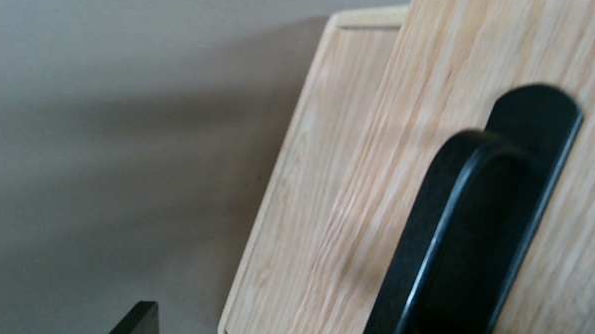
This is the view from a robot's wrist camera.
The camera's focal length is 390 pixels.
tool tip to the handle at 444,219, in tool frame
(Unit: mm) Answer: 54 right; 45 up; 47 back
